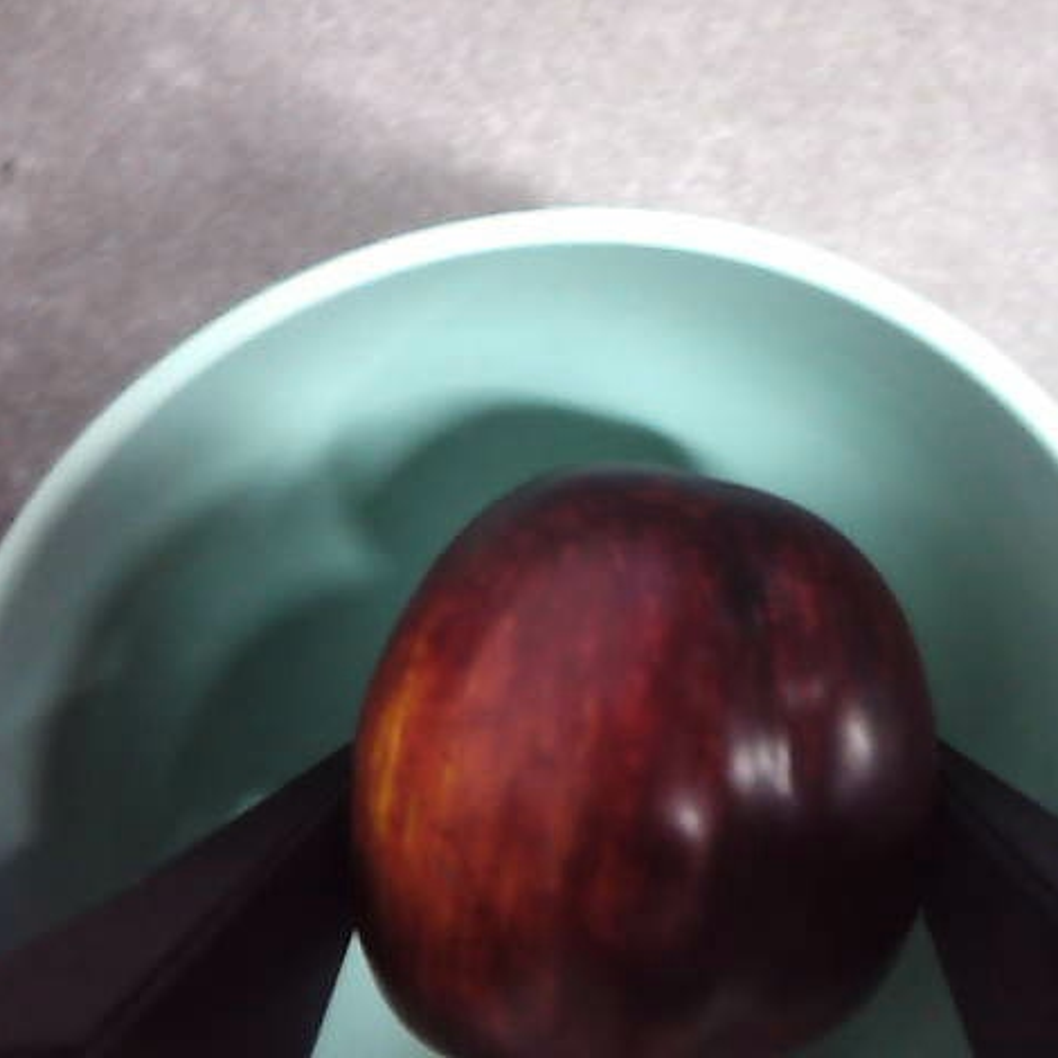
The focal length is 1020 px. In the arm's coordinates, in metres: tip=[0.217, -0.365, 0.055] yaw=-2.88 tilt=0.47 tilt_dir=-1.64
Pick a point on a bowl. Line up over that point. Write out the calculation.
Bowl: pixel (183, 608)
Spot straight below the gripper: (651, 764)
Gap right in the picture ≈ -0.054 m
Gap up in the picture ≈ 0.019 m
Picture right, in the arm's axes = (cos(yaw), sin(yaw)) = (cos(-2.88), sin(-2.88)) = (-0.966, -0.259)
Picture up, in the arm's axes = (-sin(yaw), cos(yaw)) = (0.259, -0.966)
Move = gap right × picture right + gap up × picture up = -0.054 × (-0.966, -0.259) + 0.019 × (0.259, -0.966) = (0.057, -0.004) m
New position = tip + move = (0.217, -0.365) + (0.057, -0.004) = (0.274, -0.369) m
Length of the move = √(0.057² + (-0.004)²) = 0.057 m
Lined up before the move (within 0.02 m)? 0.057 ≥ 0.02, so no
